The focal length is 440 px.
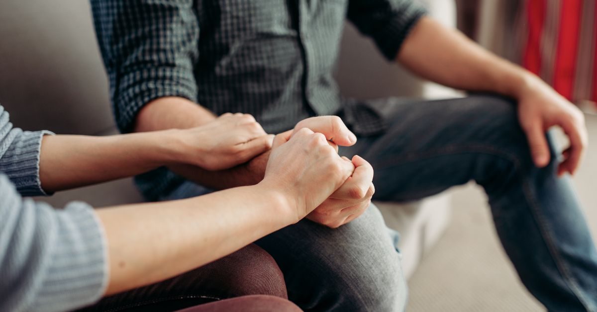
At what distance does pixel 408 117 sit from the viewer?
2.97 ft

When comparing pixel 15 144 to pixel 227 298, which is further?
pixel 15 144

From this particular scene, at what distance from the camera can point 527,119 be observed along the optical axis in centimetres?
80

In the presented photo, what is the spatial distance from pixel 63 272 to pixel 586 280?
79 cm

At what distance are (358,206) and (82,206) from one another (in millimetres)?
318

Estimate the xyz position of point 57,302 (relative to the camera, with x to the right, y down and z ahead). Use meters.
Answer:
(-0.18, 0.11, 0.34)

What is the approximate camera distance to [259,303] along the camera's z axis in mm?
439

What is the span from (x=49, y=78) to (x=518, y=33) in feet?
5.97

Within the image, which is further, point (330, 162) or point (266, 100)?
point (266, 100)

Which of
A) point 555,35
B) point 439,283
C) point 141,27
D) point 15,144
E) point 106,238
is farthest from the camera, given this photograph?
point 555,35

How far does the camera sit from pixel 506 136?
2.72ft

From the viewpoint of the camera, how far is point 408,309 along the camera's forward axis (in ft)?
3.46

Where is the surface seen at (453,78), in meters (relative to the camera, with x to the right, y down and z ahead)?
(0.34, -0.17, 0.99)

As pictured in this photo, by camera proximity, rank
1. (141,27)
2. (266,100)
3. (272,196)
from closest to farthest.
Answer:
(272,196) < (141,27) < (266,100)

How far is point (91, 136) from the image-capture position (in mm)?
619

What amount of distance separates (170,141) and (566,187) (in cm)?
69

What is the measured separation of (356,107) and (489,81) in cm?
28

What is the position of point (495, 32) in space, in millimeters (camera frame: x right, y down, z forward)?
(880, -553, 1990)

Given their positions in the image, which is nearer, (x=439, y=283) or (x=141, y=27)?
(x=141, y=27)

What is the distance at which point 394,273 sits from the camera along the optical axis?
0.60 metres

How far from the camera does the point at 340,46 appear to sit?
3.99ft

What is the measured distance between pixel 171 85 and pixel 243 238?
1.19 ft

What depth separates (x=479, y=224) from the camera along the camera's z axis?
1.33m
